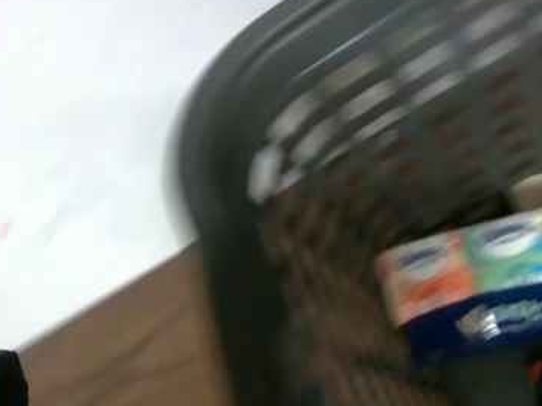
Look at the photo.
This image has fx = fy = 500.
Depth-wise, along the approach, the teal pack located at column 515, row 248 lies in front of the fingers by 17.7 cm.
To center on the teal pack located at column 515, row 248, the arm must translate right.
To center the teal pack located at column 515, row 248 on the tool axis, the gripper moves 15.2 cm to the right and 7.7 cm down.
